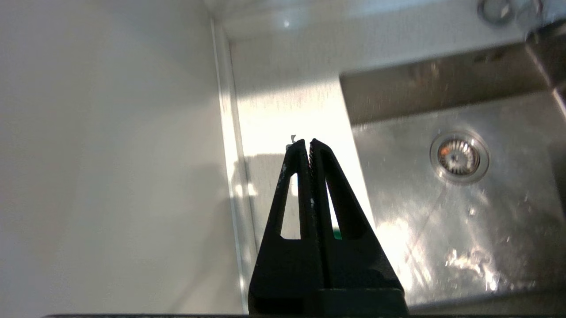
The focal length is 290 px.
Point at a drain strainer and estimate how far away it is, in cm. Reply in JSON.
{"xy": [458, 153], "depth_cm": 59.3}
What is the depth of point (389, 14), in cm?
44.5
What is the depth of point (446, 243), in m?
0.551
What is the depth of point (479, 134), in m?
0.586
